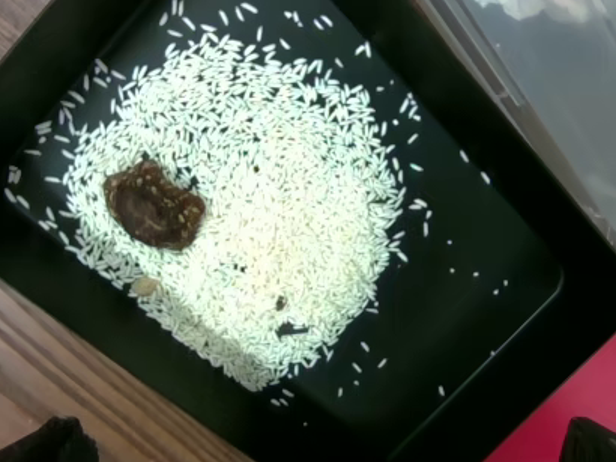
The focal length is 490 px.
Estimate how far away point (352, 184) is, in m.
0.238
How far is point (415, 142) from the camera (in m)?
0.237
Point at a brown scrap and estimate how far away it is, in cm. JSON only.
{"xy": [158, 211], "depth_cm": 20.6}
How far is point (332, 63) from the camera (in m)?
0.223
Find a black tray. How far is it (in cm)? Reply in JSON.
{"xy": [373, 450], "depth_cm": 28.2}
